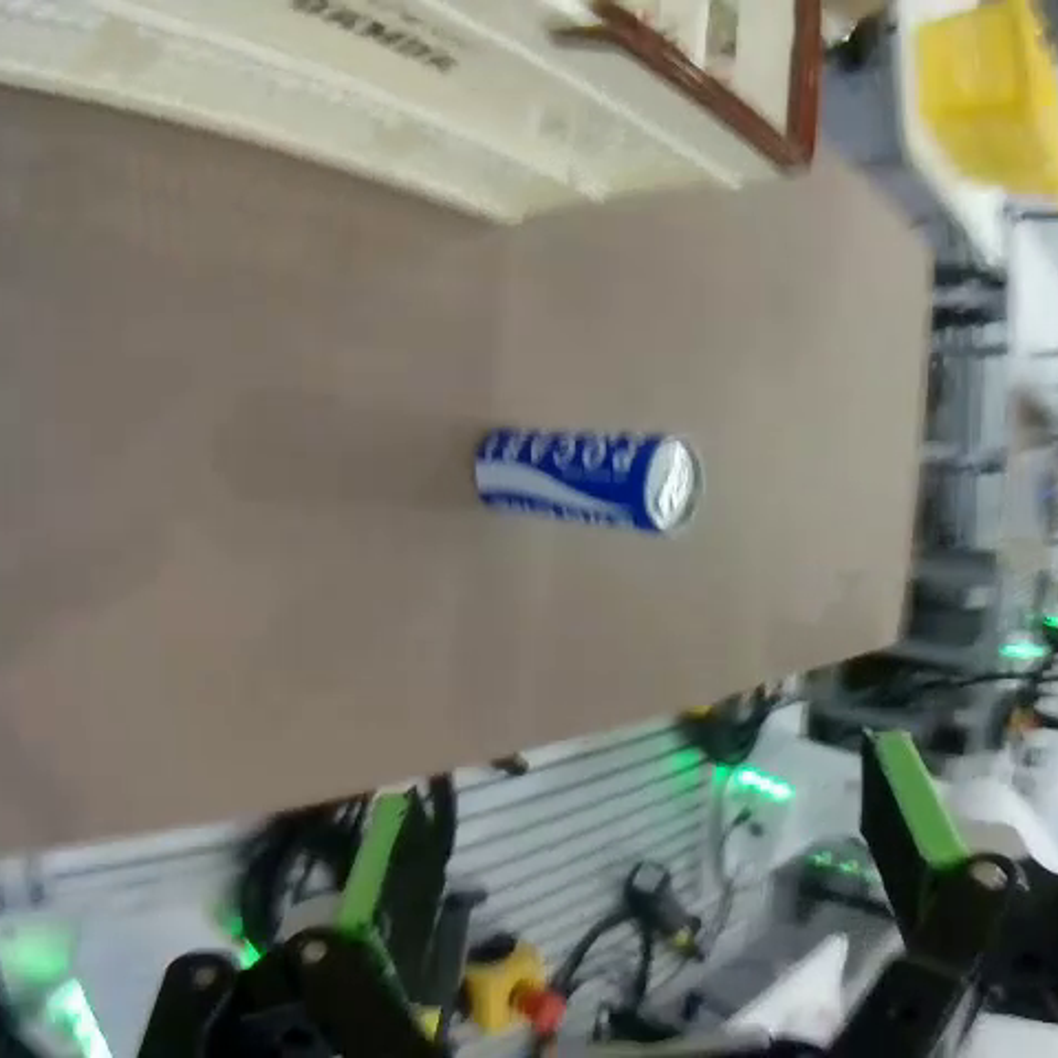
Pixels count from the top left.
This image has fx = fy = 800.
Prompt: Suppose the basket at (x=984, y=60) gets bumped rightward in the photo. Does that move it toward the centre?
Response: No

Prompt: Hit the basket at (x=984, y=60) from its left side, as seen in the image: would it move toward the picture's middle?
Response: No

